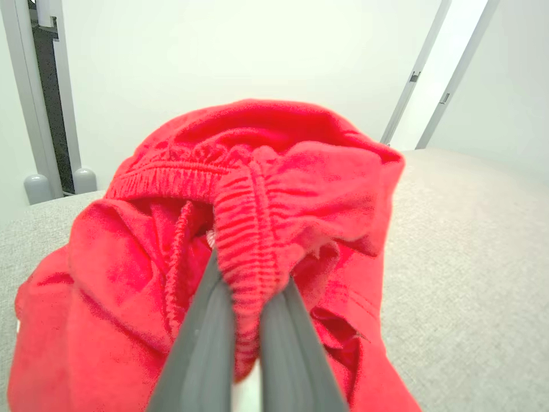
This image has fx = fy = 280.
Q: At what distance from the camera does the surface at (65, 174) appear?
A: Its depth is about 499 millimeters.
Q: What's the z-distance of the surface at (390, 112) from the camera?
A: About 1084 millimeters from the camera.
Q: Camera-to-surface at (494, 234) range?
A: Around 369 millimeters.
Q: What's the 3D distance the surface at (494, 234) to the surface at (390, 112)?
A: ~829 millimeters
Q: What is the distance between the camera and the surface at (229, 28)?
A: It's 540 millimeters away.
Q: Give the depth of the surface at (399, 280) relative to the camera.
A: The camera is 255 millimeters from the surface at (399, 280).
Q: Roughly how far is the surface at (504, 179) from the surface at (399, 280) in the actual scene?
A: The distance is about 492 millimeters.
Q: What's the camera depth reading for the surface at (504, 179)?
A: Approximately 581 millimeters.
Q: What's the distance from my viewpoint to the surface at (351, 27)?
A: Estimated at 730 millimeters.
